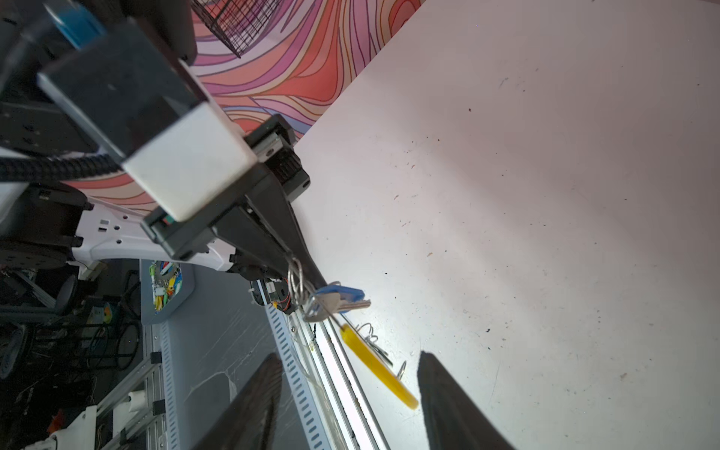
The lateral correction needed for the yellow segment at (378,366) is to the right.
